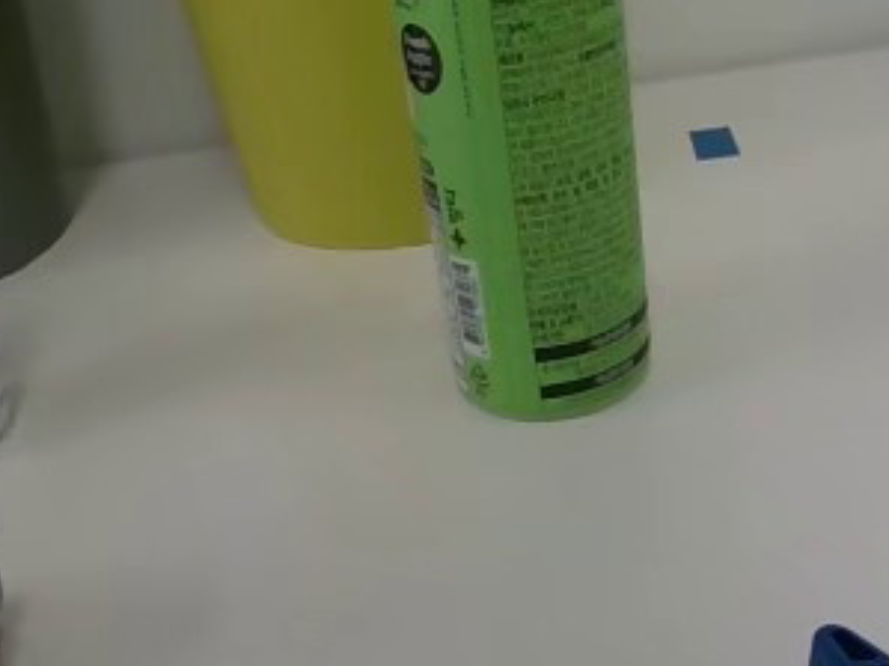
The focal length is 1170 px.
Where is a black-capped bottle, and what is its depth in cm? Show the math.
Position in the image: (518, 96)
Opposite edges: (404, 58), (622, 27)
Size in the image = √((622 - 404)² + (58 - 27)²) = 220 px
Real size ≈ 5.9 cm
Distance from the camera = focal length × real size / size in the image = 1170 × 5.9 / 220 = 31.4 cm
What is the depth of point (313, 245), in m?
0.515
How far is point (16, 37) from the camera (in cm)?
54.4
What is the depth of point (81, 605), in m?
0.324
